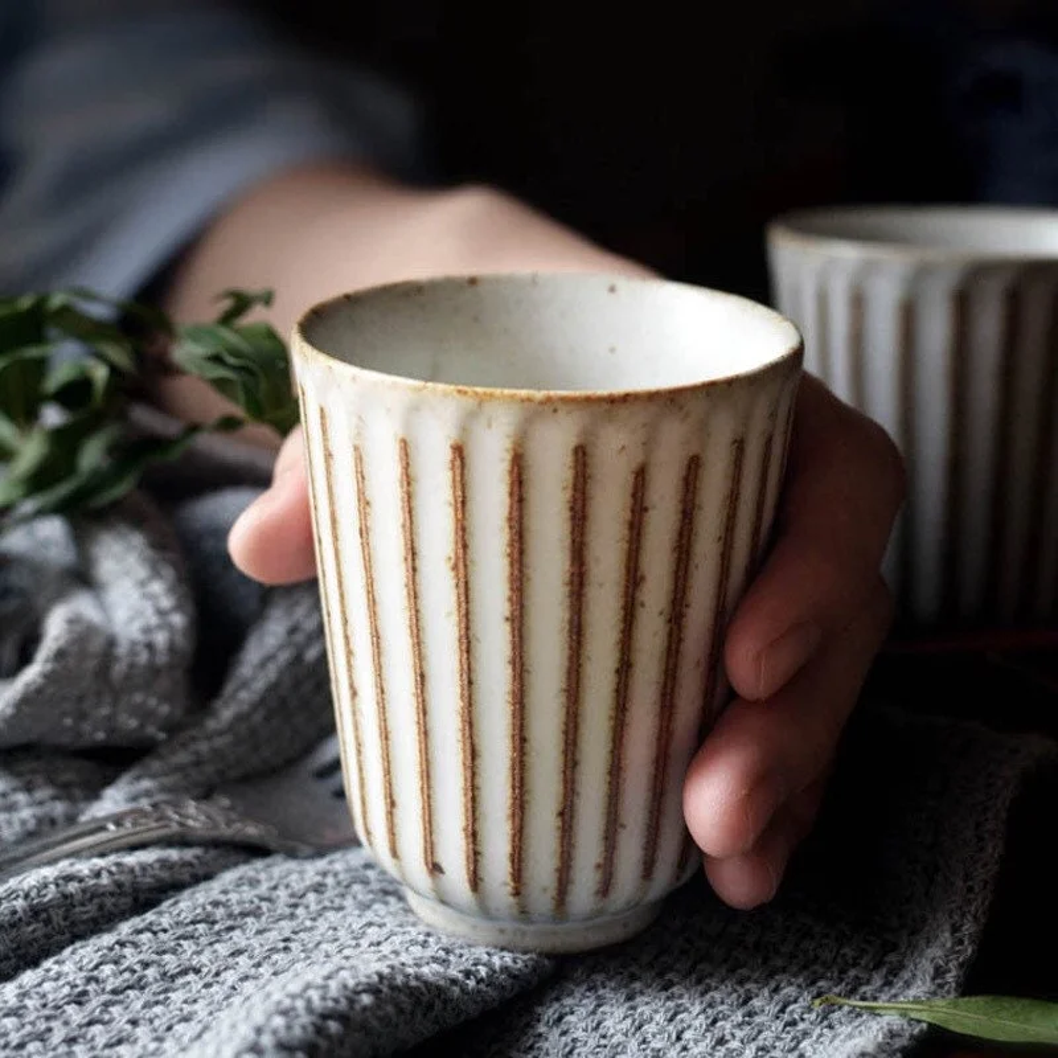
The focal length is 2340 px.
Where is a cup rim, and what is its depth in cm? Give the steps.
Location: (541, 394)
Opposite edges: (295, 339), (803, 351)
Size in pixels = sqrt((803 - 295)**2 + (351 - 339)**2) = 508 px
Actual size ~ 7.8 cm
Distance = focal length * actual size / size in pixels = 2340 * 7.8 / 508 = 35.9 cm
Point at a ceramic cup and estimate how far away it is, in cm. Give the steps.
Location: (537, 577)
Opposite edges: (511, 947), (558, 275)
Size in pixels = sqrt((558 - 511)**2 + (947 - 275)**2) = 674 px
Actual size ~ 10.8 cm
Distance = focal length * actual size / size in pixels = 2340 * 10.8 / 674 = 37.5 cm
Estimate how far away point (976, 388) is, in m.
0.476
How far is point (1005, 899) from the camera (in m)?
0.425
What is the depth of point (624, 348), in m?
0.423
